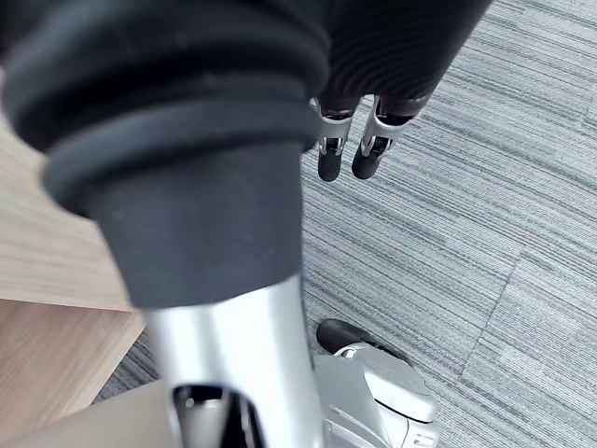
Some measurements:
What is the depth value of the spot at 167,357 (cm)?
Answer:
~6.9 cm
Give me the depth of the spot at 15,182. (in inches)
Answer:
~10.6 in
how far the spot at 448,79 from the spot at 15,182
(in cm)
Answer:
~92.0 cm
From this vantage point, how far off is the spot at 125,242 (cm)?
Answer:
~6.3 cm
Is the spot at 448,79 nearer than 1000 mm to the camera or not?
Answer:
Yes
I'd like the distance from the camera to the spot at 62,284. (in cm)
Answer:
~37.5 cm
